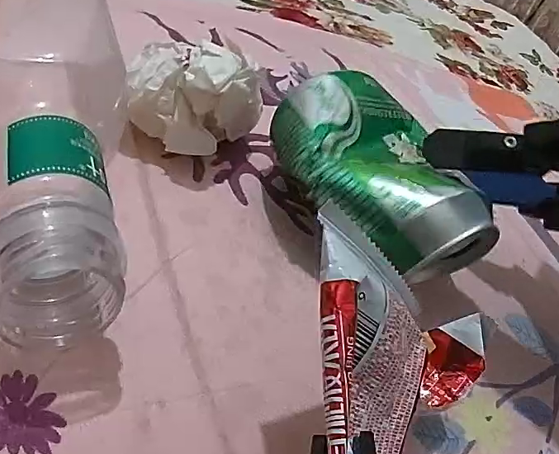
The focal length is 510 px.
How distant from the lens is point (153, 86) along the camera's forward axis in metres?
0.207

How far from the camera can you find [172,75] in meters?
0.206

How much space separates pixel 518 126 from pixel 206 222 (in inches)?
18.43

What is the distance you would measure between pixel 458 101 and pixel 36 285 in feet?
1.570

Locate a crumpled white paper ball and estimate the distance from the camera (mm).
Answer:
(194,99), 207 mm

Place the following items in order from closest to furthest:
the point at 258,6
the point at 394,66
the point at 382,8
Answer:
the point at 394,66
the point at 258,6
the point at 382,8

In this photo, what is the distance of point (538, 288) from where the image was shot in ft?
0.934

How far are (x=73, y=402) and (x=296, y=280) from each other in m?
0.102

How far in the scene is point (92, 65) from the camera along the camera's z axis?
16.9 cm

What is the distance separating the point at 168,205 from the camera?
20.7cm

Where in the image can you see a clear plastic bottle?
(45, 148)

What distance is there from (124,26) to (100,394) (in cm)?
27.4

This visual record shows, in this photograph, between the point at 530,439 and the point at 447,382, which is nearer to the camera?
the point at 447,382

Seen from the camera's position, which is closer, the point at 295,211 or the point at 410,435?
the point at 410,435

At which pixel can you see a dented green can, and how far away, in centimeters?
(380, 173), 19.7 centimeters

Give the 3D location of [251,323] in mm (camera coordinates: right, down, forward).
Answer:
(-10, 34, 179)

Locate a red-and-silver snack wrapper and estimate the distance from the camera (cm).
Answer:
(367, 347), 12.1 cm

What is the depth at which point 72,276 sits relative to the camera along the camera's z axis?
116mm

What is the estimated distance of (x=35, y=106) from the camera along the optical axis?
13.9cm

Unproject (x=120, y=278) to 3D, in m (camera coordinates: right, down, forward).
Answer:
(-0.042, 0.012, 0.130)

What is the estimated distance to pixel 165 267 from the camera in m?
0.183
